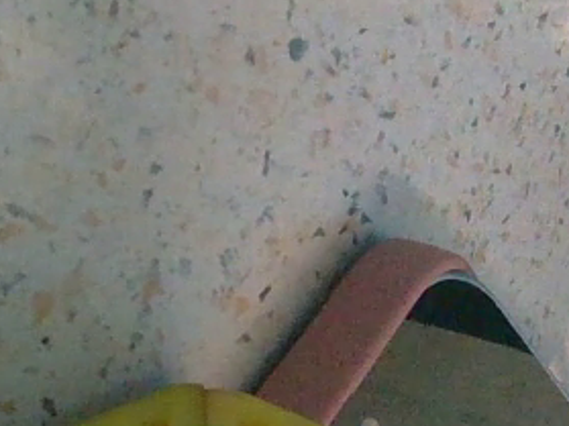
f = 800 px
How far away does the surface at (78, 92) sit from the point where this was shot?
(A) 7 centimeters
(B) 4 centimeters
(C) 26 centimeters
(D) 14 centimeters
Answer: A
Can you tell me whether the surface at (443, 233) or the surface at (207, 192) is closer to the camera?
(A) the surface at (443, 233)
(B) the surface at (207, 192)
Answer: B
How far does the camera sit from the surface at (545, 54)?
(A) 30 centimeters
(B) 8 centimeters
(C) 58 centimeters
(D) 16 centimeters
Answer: D
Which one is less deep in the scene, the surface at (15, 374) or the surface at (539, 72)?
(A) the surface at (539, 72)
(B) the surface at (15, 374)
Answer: B
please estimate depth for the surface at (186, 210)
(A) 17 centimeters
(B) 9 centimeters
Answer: B
